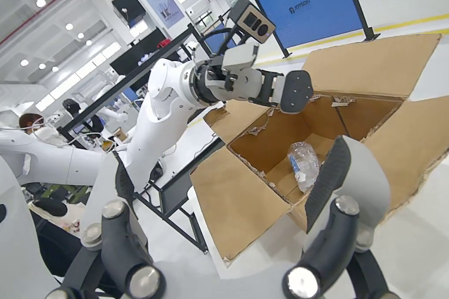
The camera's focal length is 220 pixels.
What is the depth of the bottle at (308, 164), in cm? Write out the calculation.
Actual span ≈ 6.7 cm
Opposite edges: (293, 170), (319, 161)
Apparent span = √((319 − 293)² + (170 − 161)²) = 28 px
Depth = focal length × actual span / apparent span = 220 × 6.7 / 28 = 52.6 cm
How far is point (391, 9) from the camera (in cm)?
184.5
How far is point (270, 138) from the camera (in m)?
0.613
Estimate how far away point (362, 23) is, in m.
2.093
